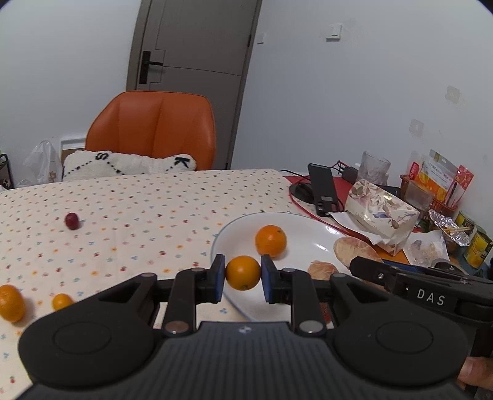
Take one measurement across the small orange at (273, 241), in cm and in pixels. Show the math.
Real size ≈ 3.9 cm
Edge pixels: (255, 241), (286, 241)
Apparent size = 286 - 255 = 31 px
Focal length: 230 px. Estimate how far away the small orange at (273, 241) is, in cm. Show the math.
Depth = focal length × real size / apparent size = 230 × 3.9 / 31 = 28.9 cm
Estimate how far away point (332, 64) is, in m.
0.89
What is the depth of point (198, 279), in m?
0.11
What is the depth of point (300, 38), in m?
1.03
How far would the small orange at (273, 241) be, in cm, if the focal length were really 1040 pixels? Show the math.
Depth = focal length × real size / apparent size = 1040 × 3.9 / 31 = 130.8 cm
